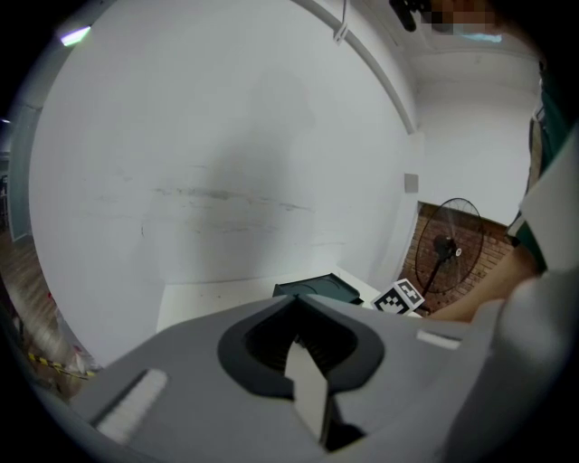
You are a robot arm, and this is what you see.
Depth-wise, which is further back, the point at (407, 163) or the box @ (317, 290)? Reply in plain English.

Comparing how far the point at (407, 163) and the box @ (317, 290) are from the camera, the farther is the point at (407, 163).

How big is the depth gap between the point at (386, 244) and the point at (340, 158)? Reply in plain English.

Relative to the camera, the point at (386, 244) is deeper than the point at (340, 158) by 665 millimetres.

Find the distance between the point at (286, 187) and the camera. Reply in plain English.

From the lens, the point at (286, 187) is about 460 millimetres away.

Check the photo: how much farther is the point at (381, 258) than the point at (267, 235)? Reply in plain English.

The depth offset of the point at (381, 258) relative to the point at (267, 235) is 759 millimetres.

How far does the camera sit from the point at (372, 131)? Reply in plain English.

In camera coordinates, the point at (372, 131) has a depth of 634 millimetres.

